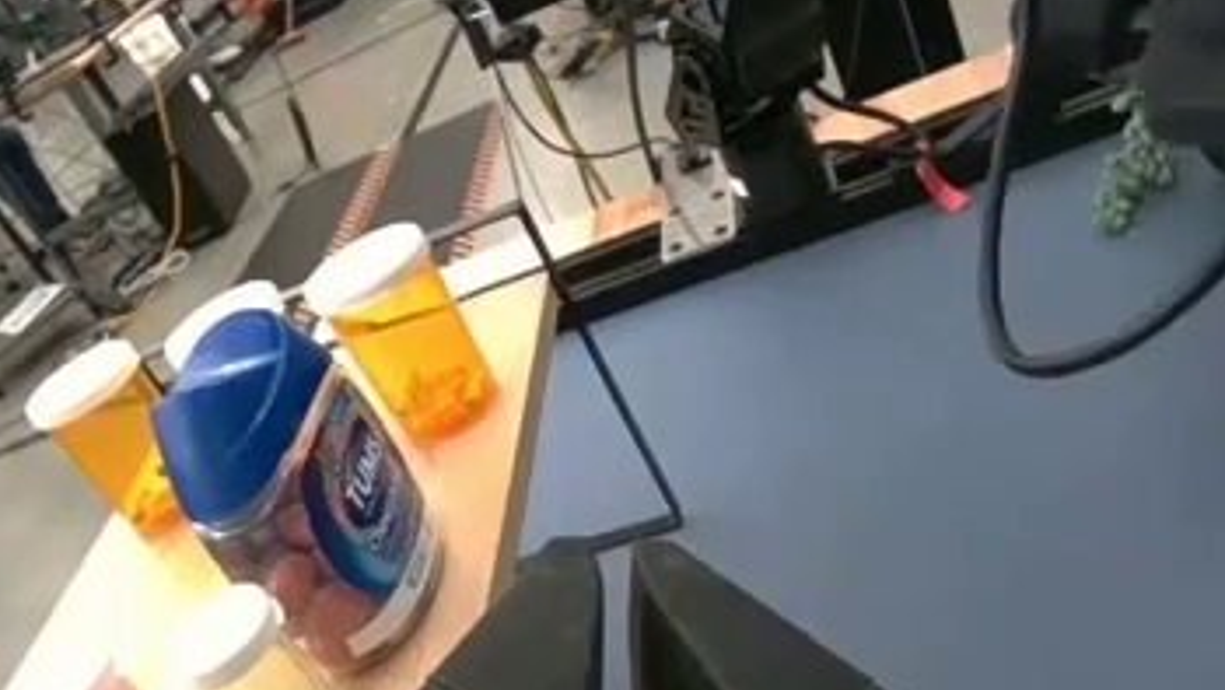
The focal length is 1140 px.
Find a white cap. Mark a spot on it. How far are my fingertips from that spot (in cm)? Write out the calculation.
Where the fingertips would meet: pixel (616, 587), depth ≈ 11.0 cm
White cap: pixel (372, 260), depth ≈ 38.5 cm
Forward = object depth − fingertip depth = 38.5 − 11.0 = 27.5 cm
Right of the fingertips ≈ -5.7 cm
Down from the fingertips ≈ -6.3 cm
Distance = √(forward² + right² + down²) = √(27.5² + (-5.7)² + (-6.3)²) = 28.8 cm
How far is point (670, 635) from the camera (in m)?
0.084
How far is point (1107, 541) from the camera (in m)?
0.419
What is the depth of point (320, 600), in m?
0.294
